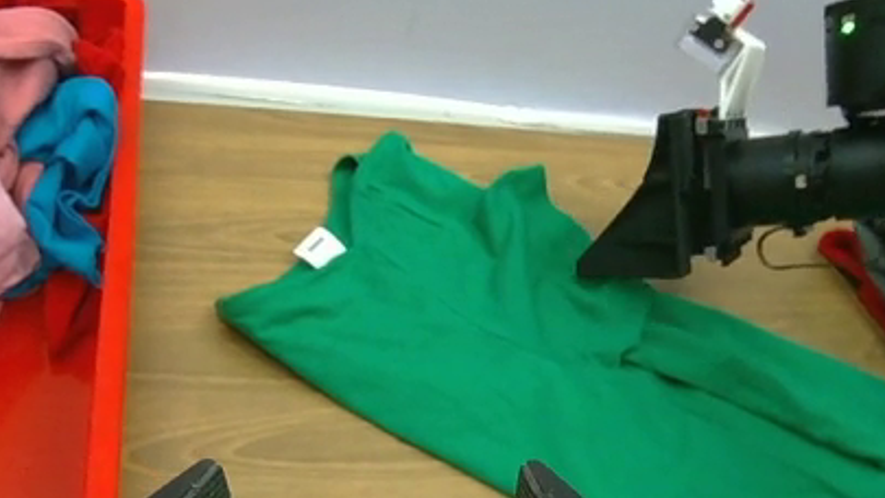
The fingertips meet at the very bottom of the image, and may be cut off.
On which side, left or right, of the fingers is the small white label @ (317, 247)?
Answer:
For the small white label @ (317, 247), it's left.
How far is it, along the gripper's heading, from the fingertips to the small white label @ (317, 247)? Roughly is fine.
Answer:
About 35 cm along the axis.
